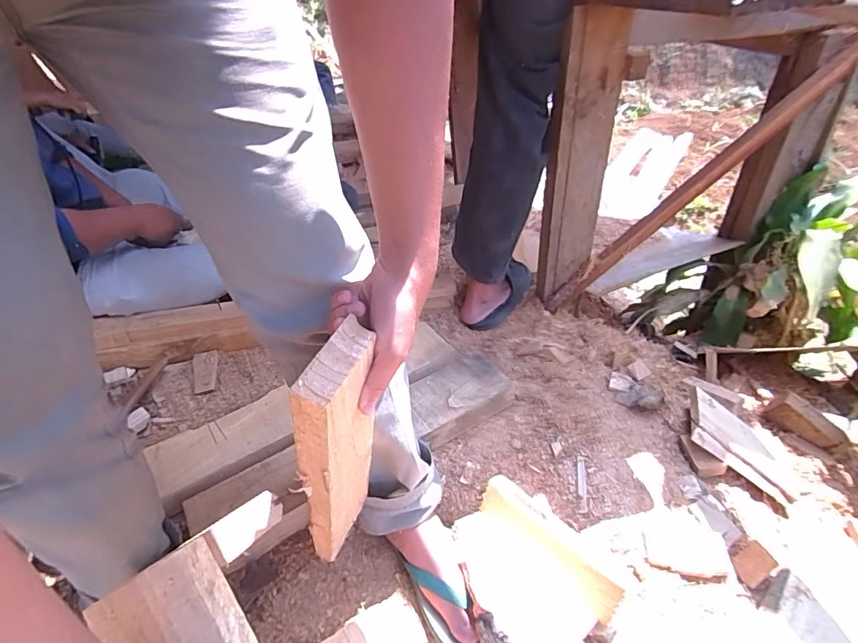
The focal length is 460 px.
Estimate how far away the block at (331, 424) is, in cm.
45.2
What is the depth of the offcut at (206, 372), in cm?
100.4
